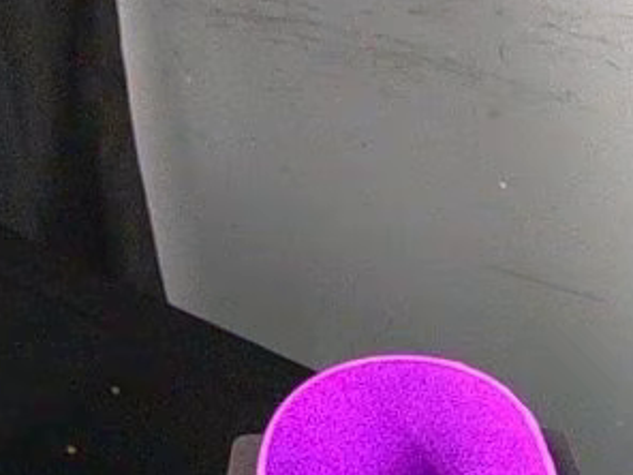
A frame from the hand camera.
Seen from the camera, the point at (65, 347) lies at a depth of 62.0 cm.
The direct distance between the point at (559, 259) and the point at (204, 206) works out to 45.6 cm.
Seen from the camera, of the point at (559, 259) and the point at (204, 206) the further one is the point at (204, 206).
Looking through the camera, the point at (507, 105) is about 75.1 cm away.
In camera coordinates, the point at (462, 170) has a depth of 80.4 cm.
The straight-line distance between the point at (462, 170) and the point at (507, 105) is 8.2 cm.
